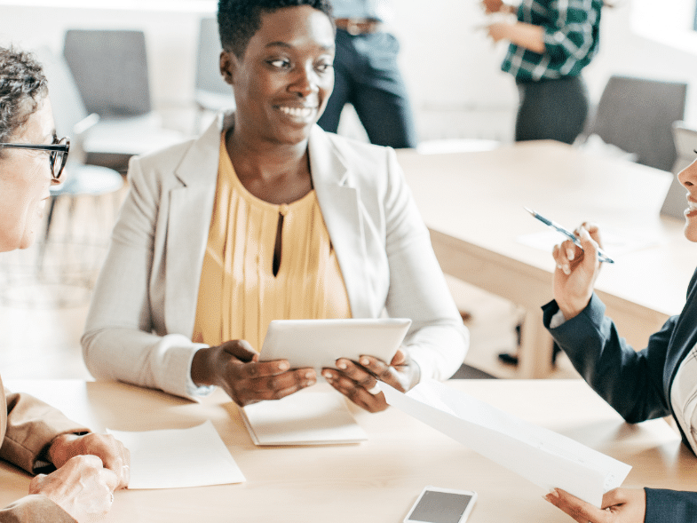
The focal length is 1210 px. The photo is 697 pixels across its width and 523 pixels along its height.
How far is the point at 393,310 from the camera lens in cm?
211

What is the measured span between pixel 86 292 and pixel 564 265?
3071mm

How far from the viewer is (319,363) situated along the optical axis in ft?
5.51

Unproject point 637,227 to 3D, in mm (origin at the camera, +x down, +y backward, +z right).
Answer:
(-82, -2894, 703)

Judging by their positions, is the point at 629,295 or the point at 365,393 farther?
the point at 629,295

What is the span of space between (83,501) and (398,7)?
5800mm

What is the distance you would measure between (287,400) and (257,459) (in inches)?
7.5

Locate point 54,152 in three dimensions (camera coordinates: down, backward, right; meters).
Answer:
(-0.12, -1.34, -0.32)

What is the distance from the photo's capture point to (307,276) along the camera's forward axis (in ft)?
6.76

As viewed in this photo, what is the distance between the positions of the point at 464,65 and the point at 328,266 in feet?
17.1

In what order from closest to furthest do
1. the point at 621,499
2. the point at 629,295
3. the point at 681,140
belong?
1. the point at 621,499
2. the point at 629,295
3. the point at 681,140

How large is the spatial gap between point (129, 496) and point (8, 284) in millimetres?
3313

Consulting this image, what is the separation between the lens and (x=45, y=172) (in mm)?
1339

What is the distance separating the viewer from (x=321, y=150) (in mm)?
2073

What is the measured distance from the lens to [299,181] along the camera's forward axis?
2.08 m

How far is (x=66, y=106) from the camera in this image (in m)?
4.81

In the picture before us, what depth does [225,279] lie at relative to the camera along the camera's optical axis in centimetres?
204

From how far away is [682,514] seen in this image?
4.31 ft

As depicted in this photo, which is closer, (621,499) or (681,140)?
(621,499)

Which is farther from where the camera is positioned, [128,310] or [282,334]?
[128,310]

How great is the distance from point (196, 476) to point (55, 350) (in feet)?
8.19

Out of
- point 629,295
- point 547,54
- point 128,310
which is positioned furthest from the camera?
point 547,54

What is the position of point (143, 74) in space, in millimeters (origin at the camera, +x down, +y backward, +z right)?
(-886, -5819, -964)
